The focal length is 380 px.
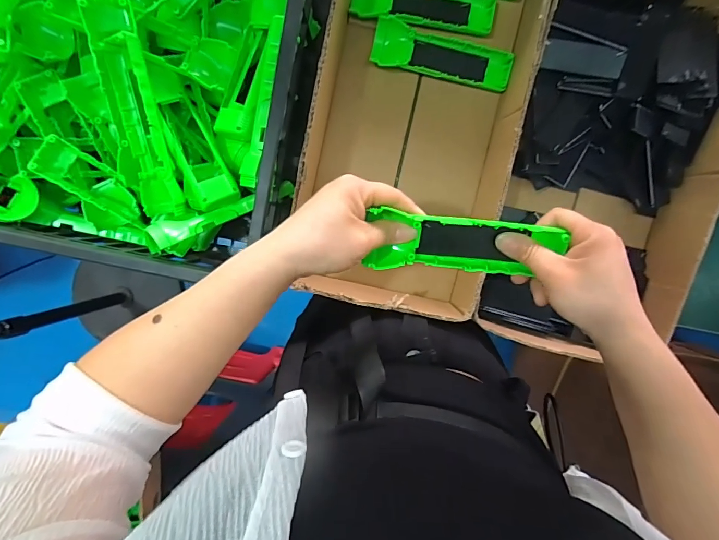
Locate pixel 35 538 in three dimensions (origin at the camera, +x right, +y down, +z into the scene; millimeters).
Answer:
(-146, 121, 174)

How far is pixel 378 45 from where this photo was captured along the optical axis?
44.5 centimetres

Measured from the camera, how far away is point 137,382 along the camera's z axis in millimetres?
250

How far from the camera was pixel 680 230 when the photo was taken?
0.44m

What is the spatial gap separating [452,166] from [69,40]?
0.43 metres

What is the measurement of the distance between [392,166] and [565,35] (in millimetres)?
240

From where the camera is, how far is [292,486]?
169mm

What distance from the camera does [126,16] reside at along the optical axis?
13.55 inches

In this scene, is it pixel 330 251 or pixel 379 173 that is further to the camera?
pixel 379 173

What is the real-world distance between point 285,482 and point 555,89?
47.7cm

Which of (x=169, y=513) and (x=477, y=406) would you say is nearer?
(x=169, y=513)

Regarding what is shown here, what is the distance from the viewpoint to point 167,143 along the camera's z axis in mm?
379

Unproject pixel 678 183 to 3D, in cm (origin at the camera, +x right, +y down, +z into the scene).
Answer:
(37.2, -10.1, 44.7)

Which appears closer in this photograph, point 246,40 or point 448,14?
point 246,40

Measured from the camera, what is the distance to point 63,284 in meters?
1.34

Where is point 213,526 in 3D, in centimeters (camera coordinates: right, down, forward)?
(-6.2, 10.9, 16.4)

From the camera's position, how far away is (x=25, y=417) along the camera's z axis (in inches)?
9.56

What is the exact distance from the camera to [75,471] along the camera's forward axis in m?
0.21

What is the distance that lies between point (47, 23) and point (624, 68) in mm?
605

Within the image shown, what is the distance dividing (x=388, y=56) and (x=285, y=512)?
0.45 metres

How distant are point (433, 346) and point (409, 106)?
0.954ft

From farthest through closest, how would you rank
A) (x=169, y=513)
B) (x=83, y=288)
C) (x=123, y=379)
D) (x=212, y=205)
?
(x=83, y=288) > (x=212, y=205) > (x=123, y=379) > (x=169, y=513)

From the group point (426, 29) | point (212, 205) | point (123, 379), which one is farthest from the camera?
point (426, 29)
